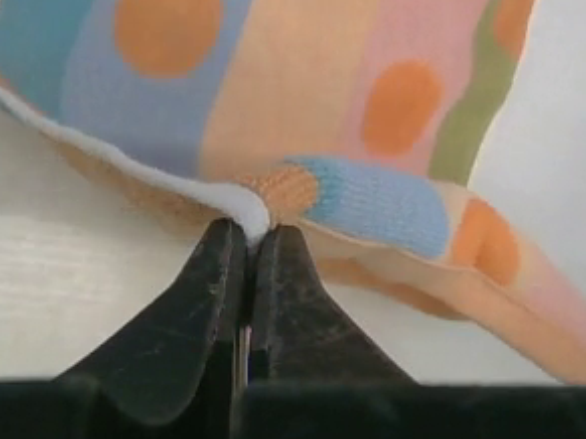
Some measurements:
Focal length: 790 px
- how far away is the surface at (568, 79) from the camera in this shot
A. 423 mm
B. 677 mm
- A
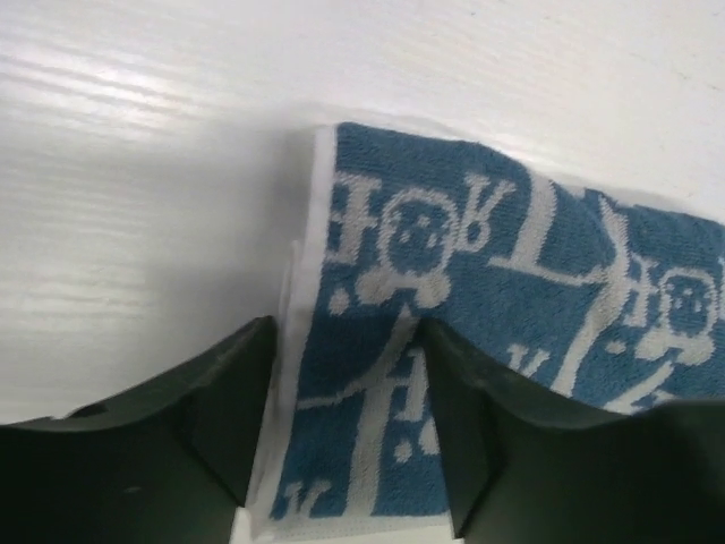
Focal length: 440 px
- how far away is the surface at (412, 294) from the camera in this shot
A. 89 mm
B. 58 mm
C. 38 mm
D. 136 mm
- D
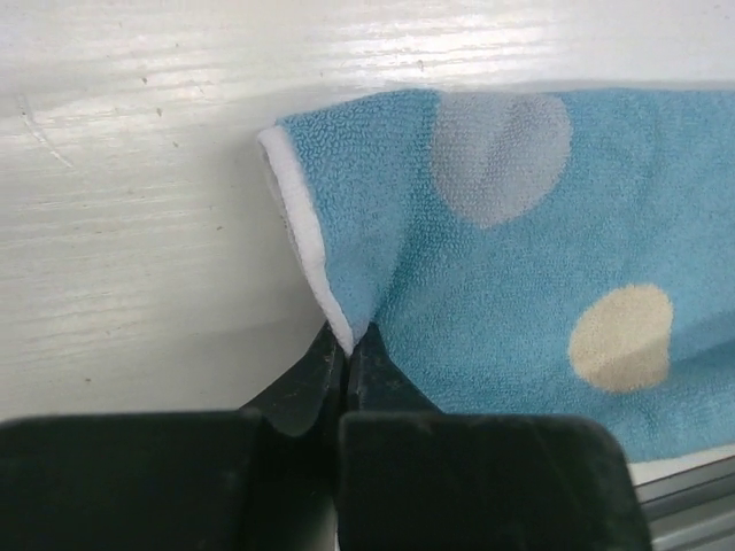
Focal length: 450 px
- how far away is the surface at (585, 414) from the camera in this shot
A. 166 mm
B. 90 mm
- A
